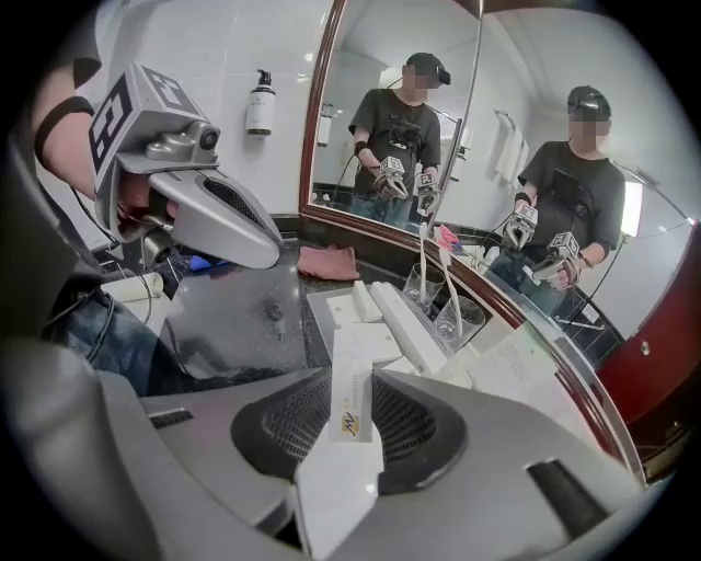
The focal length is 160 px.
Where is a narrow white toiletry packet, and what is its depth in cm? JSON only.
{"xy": [368, 310], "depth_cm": 27.3}
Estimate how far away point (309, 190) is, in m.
0.447
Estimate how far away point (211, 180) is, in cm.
9.3
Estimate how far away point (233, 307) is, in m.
0.290
